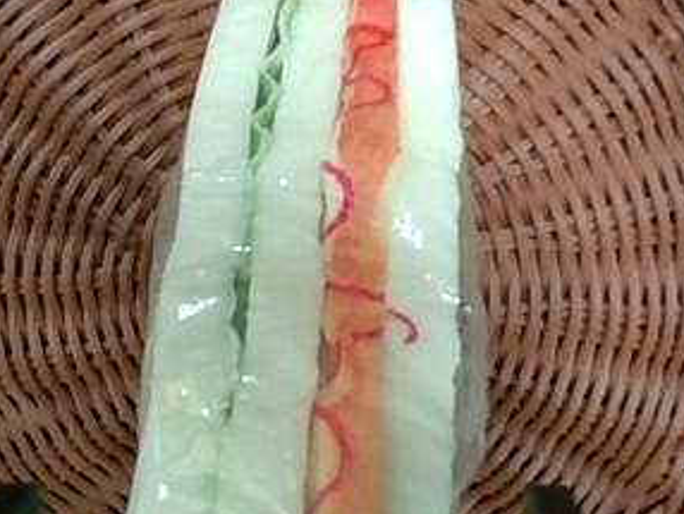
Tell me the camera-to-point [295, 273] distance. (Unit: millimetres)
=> 150 mm.
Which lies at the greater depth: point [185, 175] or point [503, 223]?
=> Point [503, 223].
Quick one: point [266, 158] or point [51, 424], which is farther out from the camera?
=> Point [51, 424].
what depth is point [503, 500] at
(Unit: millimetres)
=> 246 mm.
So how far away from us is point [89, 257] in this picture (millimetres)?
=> 236 mm.
